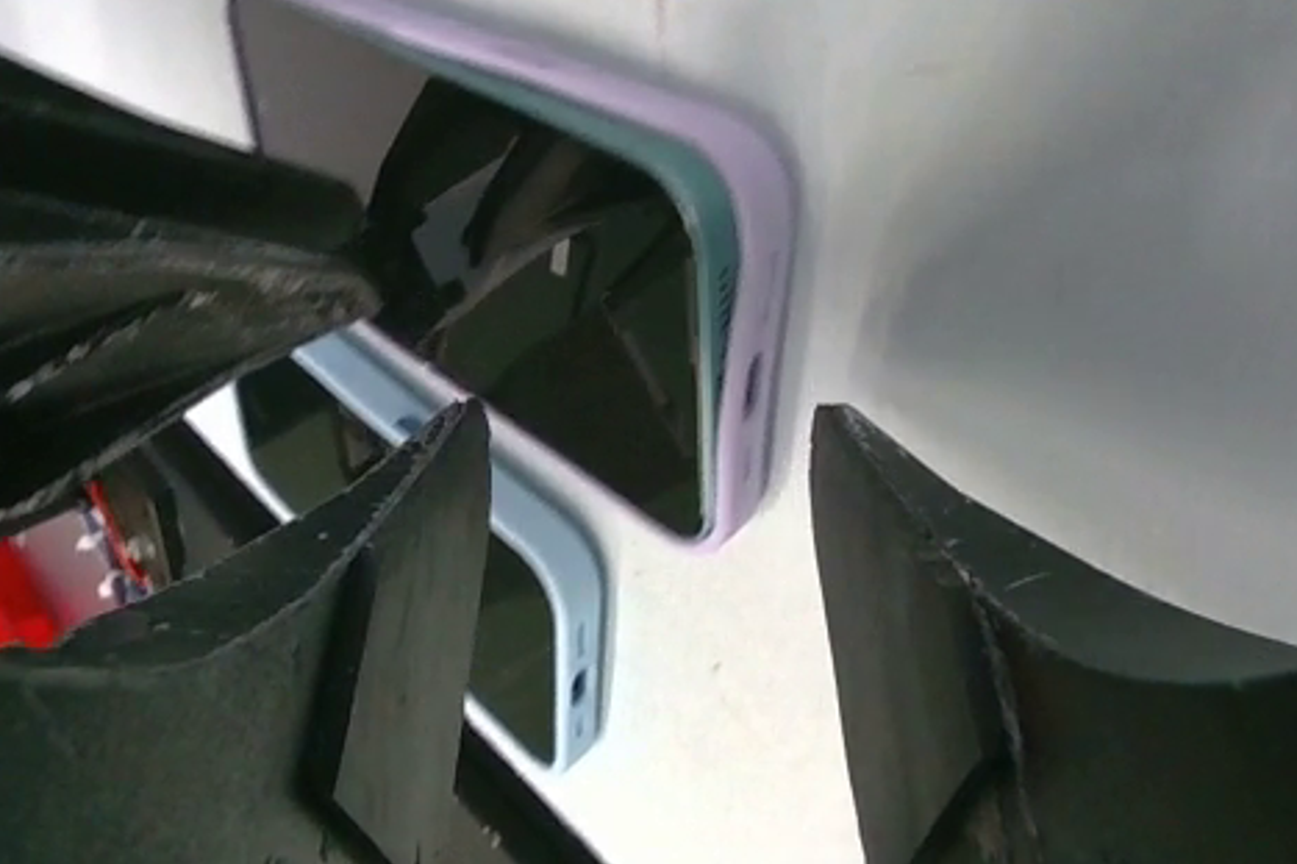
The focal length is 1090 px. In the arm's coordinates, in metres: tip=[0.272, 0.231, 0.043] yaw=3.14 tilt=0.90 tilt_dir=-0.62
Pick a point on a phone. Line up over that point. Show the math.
Phone: at (581, 223)
Going straight down, the gripper lands at: (732, 381)
Error right in the image ≈ -0.032 m
Error up in the image ≈ 0.017 m
Image right, in the arm's axes = (cos(yaw), sin(yaw)) = (cos(3.14), sin(3.14)) = (-1.000, 0.002)
Image up, in the arm's axes = (-sin(yaw), cos(yaw)) = (-0.002, -1.000)
Move = error right * image right + error up * image up = -0.032 * (-1.000, 0.002) + 0.017 * (-0.002, -1.000) = (0.032, -0.017) m
Target = tip + move = (0.272, 0.231) + (0.032, -0.017) = (0.304, 0.214) m
Length of the move = sqrt(0.032^2 + (-0.017)^2) = 0.036 m
Lined up before moving (within 0.02 m)? 0.036 >= 0.02, so no
